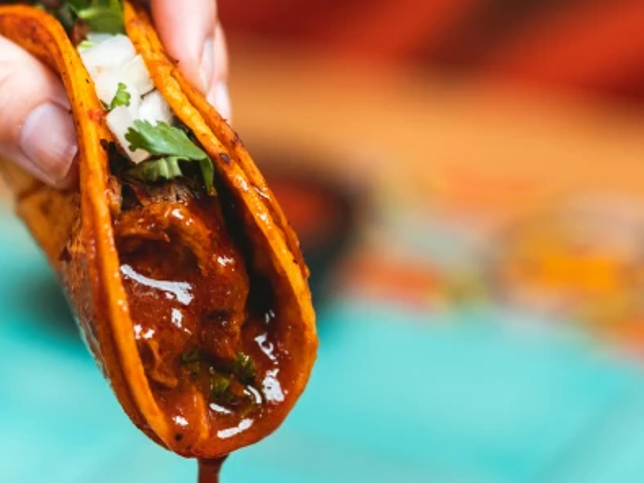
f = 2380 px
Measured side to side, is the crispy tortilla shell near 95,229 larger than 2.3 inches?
No.

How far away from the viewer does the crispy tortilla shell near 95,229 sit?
19 inches.

